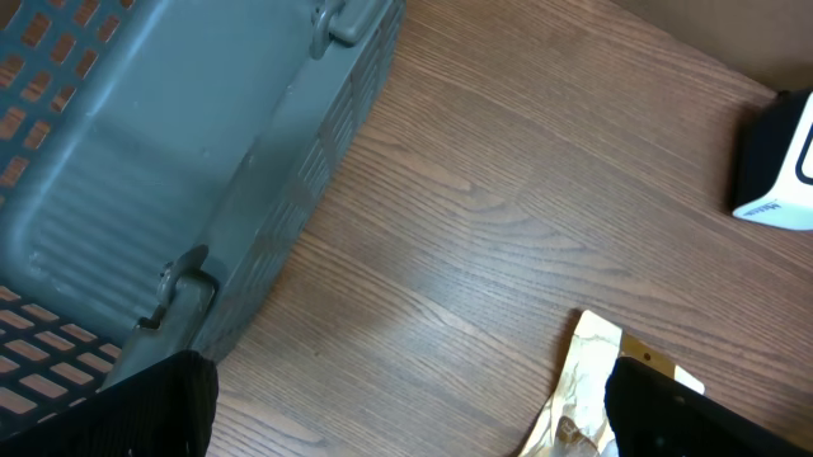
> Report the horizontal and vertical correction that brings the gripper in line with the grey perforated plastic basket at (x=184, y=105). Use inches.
8.6 inches left and 0.2 inches up in the tool frame.
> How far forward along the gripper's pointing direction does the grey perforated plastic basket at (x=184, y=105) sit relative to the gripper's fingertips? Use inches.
13.5 inches or so.
